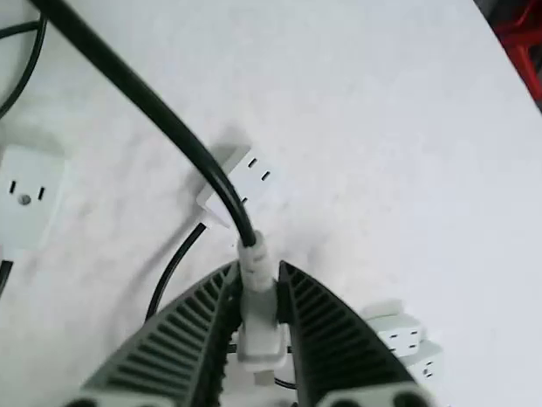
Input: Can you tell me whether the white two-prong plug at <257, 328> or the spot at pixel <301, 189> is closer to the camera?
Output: It's the white two-prong plug at <257, 328>.
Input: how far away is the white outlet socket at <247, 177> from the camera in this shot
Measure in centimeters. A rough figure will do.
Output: Somewhere near 27 cm.
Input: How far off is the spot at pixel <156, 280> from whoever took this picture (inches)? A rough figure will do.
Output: Somewhere near 10 in.
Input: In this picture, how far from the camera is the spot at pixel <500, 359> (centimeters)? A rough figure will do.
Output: That's 42 cm.
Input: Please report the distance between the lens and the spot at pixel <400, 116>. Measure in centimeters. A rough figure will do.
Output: 33 cm or so.
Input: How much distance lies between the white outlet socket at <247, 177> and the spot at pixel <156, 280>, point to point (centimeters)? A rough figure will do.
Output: The distance is about 9 cm.
